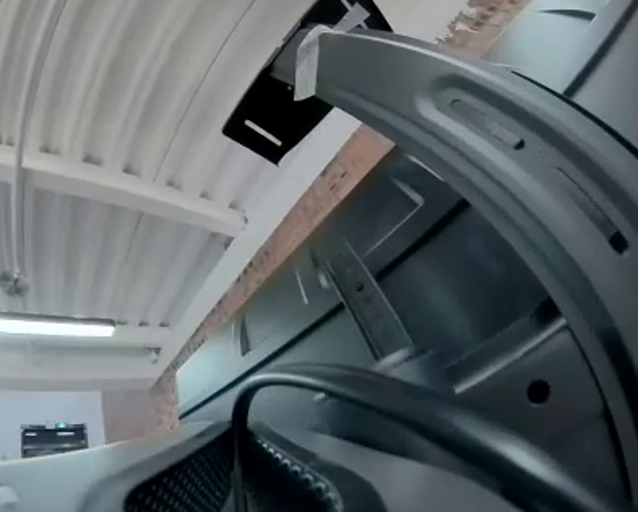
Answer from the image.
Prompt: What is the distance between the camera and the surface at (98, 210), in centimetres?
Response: About 103.6 cm

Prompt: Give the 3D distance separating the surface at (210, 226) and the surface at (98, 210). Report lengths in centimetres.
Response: About 67.7 cm

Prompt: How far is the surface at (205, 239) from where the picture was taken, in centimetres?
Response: About 158.3 cm

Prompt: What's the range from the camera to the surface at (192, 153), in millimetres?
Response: About 1179 mm

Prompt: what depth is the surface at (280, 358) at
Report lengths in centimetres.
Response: About 26.8 cm

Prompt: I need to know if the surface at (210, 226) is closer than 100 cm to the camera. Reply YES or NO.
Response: NO

